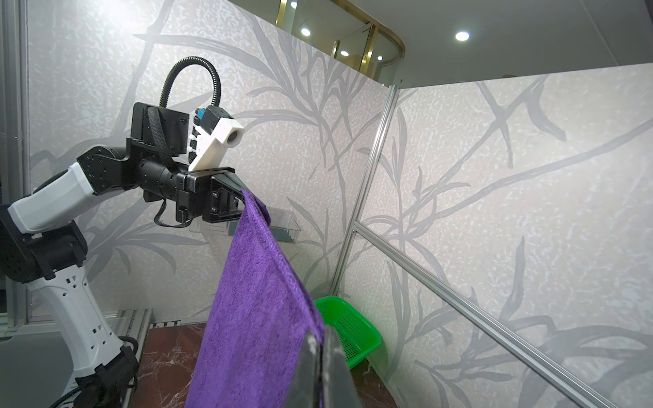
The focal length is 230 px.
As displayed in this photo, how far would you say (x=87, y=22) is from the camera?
0.538 metres

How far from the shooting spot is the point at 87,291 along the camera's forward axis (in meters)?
0.466

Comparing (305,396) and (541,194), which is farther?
(541,194)

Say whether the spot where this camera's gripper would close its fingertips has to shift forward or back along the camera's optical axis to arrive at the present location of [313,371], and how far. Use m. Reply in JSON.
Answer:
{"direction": "back", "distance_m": 0.025}

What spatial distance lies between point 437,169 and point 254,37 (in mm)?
681

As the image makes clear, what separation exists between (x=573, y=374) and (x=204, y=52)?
110.1 cm

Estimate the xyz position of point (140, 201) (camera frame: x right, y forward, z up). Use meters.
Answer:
(-0.534, 0.692, 0.011)

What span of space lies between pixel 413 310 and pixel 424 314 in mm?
40

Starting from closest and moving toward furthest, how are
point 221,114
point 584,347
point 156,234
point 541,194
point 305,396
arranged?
point 305,396, point 221,114, point 584,347, point 541,194, point 156,234

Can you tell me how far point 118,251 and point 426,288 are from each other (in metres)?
0.965

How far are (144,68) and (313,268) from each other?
0.867 m

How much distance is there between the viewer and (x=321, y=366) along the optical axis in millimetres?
79

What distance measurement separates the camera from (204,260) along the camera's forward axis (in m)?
0.829

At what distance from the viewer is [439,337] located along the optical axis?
2.227 feet

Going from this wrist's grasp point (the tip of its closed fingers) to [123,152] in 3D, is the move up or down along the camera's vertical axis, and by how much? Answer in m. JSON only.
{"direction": "up", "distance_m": 0.128}

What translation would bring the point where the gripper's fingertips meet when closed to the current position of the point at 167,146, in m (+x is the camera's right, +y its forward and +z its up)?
(-0.219, 0.243, 0.132)

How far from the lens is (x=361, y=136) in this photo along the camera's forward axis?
94.2 centimetres

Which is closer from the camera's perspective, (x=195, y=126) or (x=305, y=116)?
(x=195, y=126)

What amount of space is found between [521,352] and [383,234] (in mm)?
489

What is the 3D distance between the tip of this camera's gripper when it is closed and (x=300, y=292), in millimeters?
21

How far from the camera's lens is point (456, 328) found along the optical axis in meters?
0.640

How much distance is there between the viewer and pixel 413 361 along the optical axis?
2.432ft

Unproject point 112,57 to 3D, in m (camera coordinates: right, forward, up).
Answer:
(-0.511, 0.573, 0.347)

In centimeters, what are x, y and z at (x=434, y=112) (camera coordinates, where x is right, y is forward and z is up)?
(38.9, 76.7, 29.0)

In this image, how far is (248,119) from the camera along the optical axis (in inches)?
29.31

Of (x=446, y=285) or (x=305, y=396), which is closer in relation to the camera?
(x=305, y=396)

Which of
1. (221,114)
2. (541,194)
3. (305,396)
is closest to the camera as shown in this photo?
(305,396)
